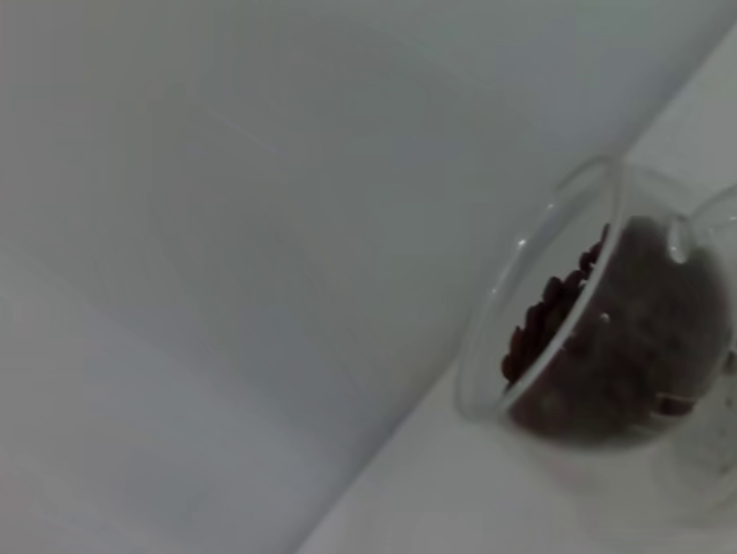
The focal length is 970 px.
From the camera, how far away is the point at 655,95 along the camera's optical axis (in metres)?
0.519

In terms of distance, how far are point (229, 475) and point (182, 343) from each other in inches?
4.64

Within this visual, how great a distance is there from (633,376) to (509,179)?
32.1 cm

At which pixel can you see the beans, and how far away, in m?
(588,353), 0.247 m

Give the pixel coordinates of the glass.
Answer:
(649, 363)

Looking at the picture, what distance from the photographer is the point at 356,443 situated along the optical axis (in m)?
0.678

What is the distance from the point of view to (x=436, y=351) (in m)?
0.627

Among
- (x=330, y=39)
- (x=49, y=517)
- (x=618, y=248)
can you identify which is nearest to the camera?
(x=618, y=248)

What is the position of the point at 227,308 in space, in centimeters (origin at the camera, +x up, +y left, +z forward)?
(-2.0, 9.1, 63.2)

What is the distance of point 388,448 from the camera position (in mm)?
646

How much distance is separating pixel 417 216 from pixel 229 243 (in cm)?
12.0

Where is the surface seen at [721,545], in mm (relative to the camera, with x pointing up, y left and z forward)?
(-74, -97, 266)

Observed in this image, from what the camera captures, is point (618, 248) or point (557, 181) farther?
point (557, 181)

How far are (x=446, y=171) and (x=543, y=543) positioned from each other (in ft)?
0.830

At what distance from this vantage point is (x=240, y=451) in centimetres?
69.7

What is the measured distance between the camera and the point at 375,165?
564mm

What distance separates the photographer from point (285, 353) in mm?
645

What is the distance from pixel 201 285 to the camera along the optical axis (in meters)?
0.625
